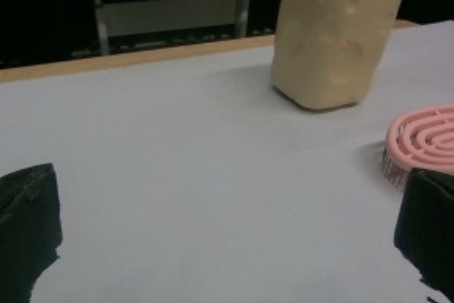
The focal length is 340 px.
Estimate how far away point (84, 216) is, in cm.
22.4
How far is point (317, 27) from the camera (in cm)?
29.0
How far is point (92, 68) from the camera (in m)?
0.467
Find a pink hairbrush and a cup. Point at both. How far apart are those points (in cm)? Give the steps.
Pink hairbrush: pixel (445, 138), depth ≈ 25.0 cm
Cup: pixel (338, 10), depth ≈ 27.5 cm
Gap in the image plane ≈ 12.6 cm
Depth gap = 27.5 - 25.0 = 2.5 cm
Distance = √(gap in the image plane² + depth gap²) = √(12.6² + 2.5²) = 12.8 cm
